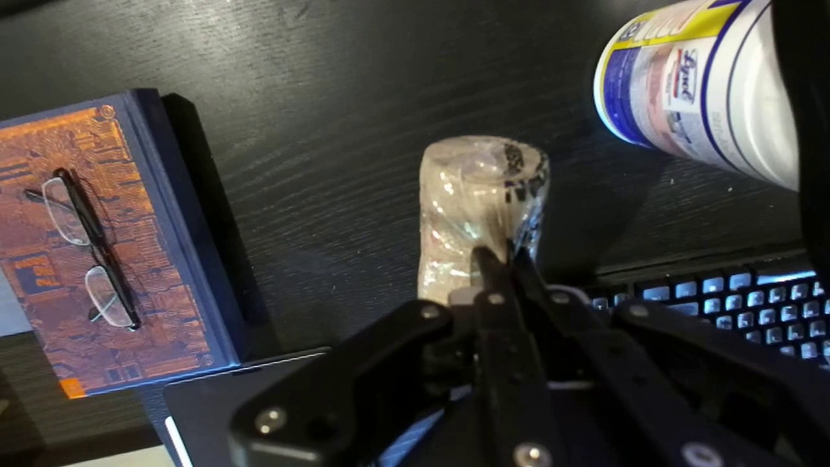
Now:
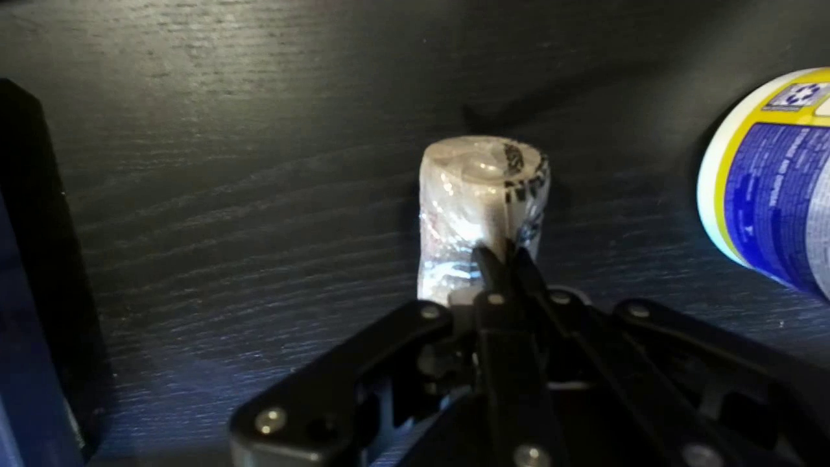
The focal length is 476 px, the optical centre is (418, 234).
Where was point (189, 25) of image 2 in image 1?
[271, 45]
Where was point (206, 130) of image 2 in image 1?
[288, 106]
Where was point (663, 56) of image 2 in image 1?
[557, 16]
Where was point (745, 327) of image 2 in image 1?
[645, 184]
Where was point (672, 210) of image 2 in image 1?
[581, 114]
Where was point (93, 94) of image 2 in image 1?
[222, 95]
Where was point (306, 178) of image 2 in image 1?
[350, 127]
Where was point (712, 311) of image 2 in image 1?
[621, 176]
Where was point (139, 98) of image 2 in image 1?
[248, 93]
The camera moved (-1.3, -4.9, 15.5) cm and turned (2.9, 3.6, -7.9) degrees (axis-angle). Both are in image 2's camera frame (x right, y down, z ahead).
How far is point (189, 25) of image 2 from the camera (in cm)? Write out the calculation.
Same point in image 1: (271, 45)
Lens distortion: small
Without the rotation = (271, 45) rotated by (-2.9, -3.6, 7.9) degrees = (267, 49)
Parallax in x = 267 - 189 = 78 px
Pixels from centre = 267 - 418 = -151 px
Depth = (focal length · move right - pixels from centre · move ahead) / parallax = (476 · (-1.3) - (-151) · 15.5) / 78 = (-618.8 - (-2340.5)) / 78 = 1721.7 / 78 = 22.1 cm
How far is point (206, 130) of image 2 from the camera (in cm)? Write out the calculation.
Same point in image 1: (288, 106)
Lens distortion: small
Without the rotation = (288, 106) rotated by (-2.9, -3.6, 7.9) degrees = (275, 111)
Parallax in x = 275 - 206 = 69 px
Pixels from centre = 275 - 418 = -143 px
Depth = (focal length · move right - pixels from centre · move ahead) / parallax = (476 · (-1.3) - (-143) · 15.5) / 69 = (-618.8 - (-2216.5)) / 69 = 1597.7 / 69 = 23.2 cm
